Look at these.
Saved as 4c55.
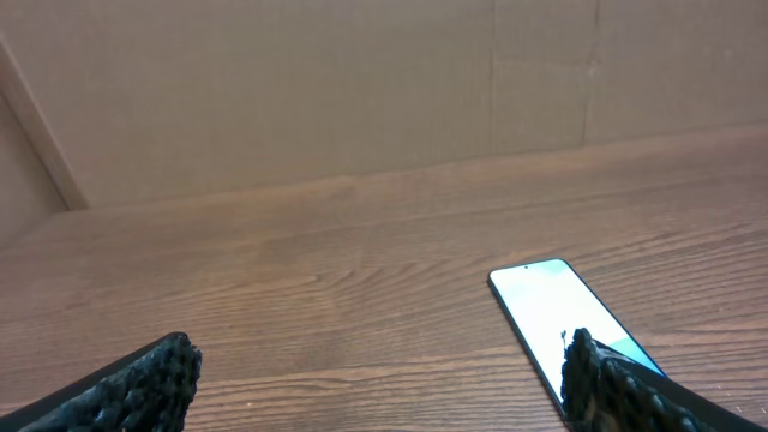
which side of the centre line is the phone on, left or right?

right

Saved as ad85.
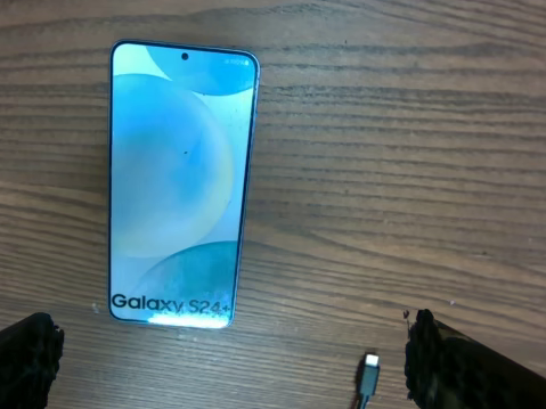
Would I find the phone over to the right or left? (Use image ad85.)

left

